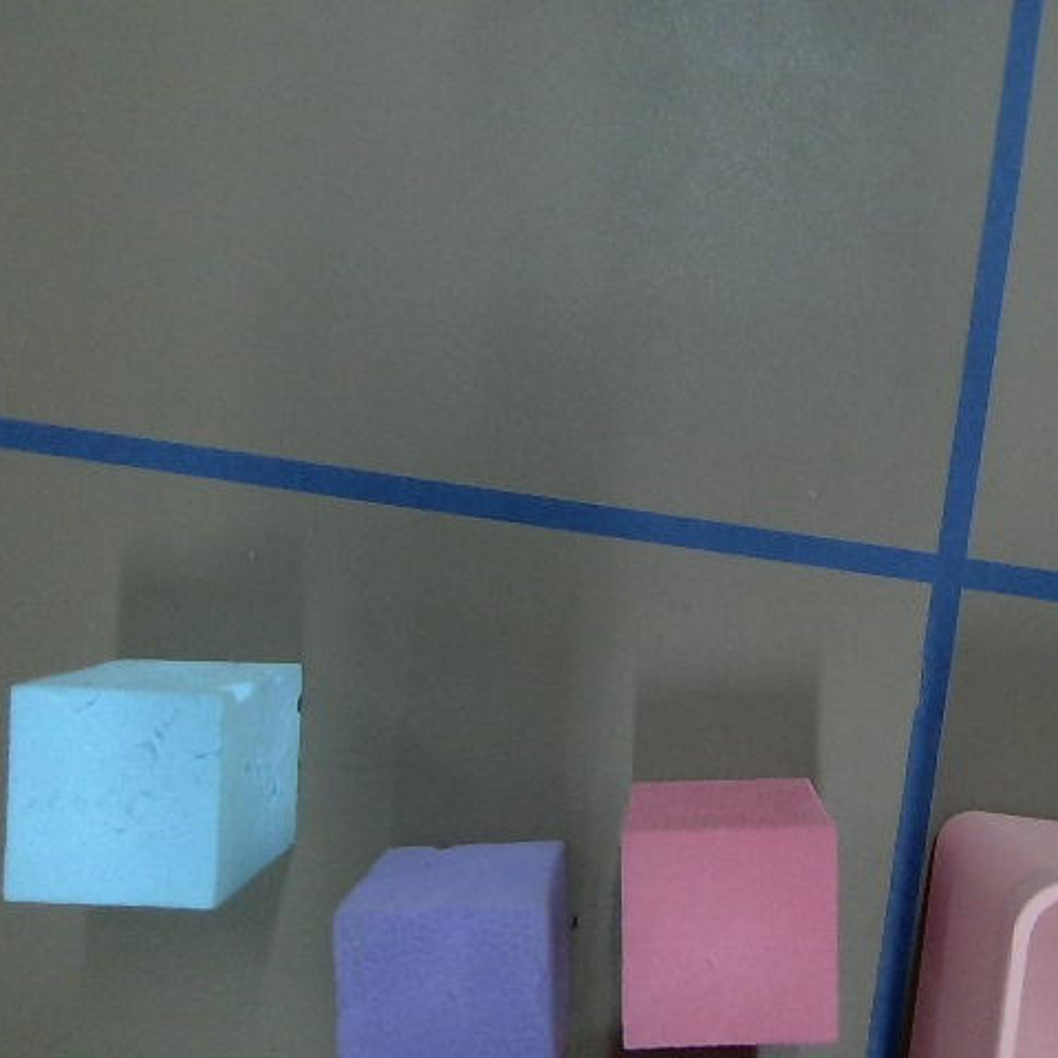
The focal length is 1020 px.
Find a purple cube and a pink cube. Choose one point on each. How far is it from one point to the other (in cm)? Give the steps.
Purple cube: at (452, 935), depth ~ 27.9 cm
Pink cube: at (726, 860), depth ~ 28.1 cm
Gap in the image plane ~ 7.7 cm
Depth gap = 28.1 - 27.9 = 0.2 cm
Straight-line distance = sqrt(gap in the image plane**2 + depth gap**2) = sqrt(7.7**2 + 0.2**2) = 7.7 cm
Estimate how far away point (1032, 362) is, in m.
0.347
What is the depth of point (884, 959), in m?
0.341
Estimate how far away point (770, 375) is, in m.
0.344
